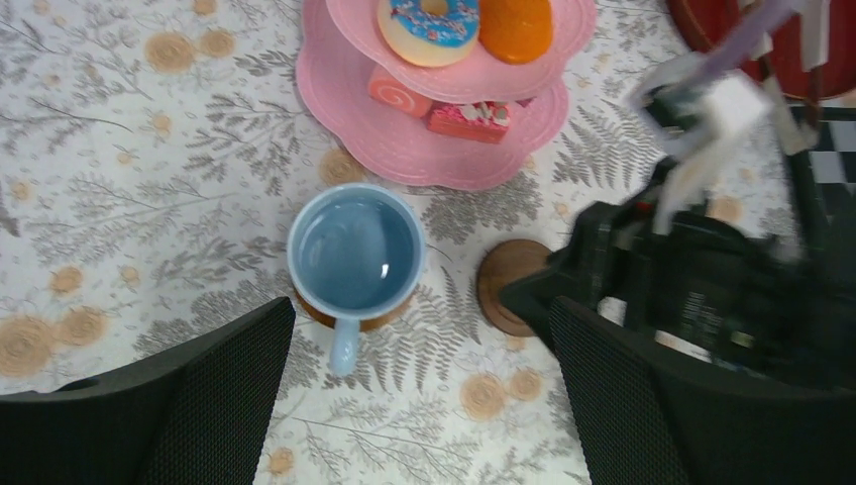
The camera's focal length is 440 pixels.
[request] Name the horizontal side of the light-blue mug, as seen in the picture, where the gripper is.
[reply] right
[request] If the goal is clearance from the brown saucer at <515, 258>, is the correct sideways move for the gripper right or left?
[reply] left
[request] Will moving the gripper forward by 400 mm undershoot the pink three-tier stand at <417, 157> at the fingertips? True or false?
[reply] False
